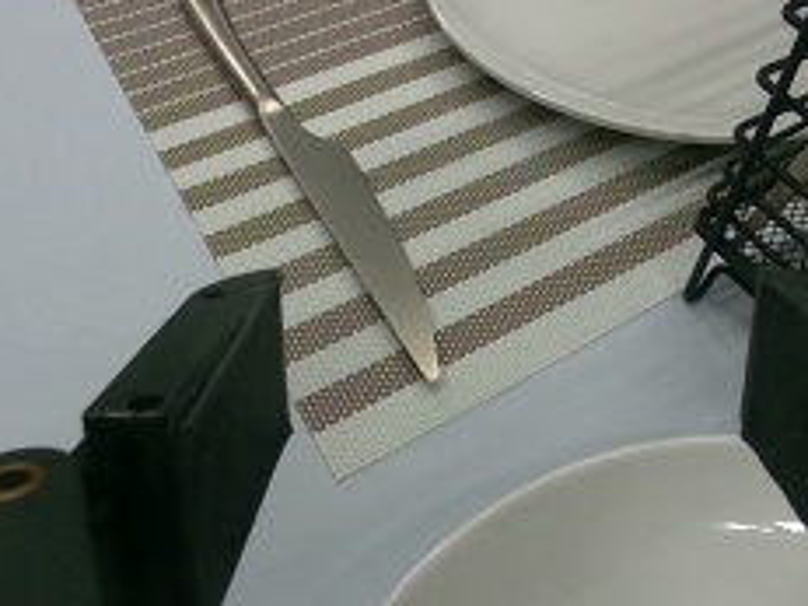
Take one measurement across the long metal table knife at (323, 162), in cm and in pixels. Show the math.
Real size ≈ 2.0 cm
Edges: (298, 179), (345, 148)
Apparent size = √((345 - 298)² + (179 - 148)²) = 56 px
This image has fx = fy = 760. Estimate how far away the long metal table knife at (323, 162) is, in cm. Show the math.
Depth = focal length · real size / apparent size = 760 · 2.0 / 56 = 27.1 cm
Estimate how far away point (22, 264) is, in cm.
23.3
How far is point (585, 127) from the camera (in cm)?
27.6
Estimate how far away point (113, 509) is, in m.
0.067
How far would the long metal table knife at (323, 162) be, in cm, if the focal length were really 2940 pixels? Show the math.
Depth = focal length · real size / apparent size = 2940 · 2.0 / 56 = 105.0 cm
